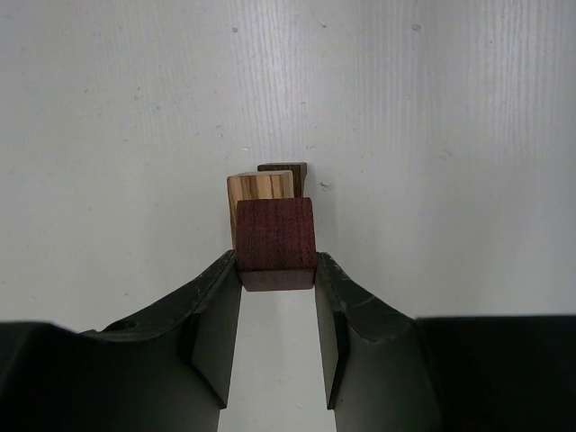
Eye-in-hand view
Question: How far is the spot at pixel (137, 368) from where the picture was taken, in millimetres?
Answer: 51 mm

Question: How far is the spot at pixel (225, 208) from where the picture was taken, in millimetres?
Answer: 275 mm

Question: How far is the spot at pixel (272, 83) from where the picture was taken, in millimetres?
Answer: 249 mm

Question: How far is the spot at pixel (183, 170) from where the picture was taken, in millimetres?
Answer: 275 mm

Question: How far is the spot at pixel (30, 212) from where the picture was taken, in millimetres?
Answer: 309 mm

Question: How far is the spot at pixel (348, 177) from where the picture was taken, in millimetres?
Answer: 253 mm

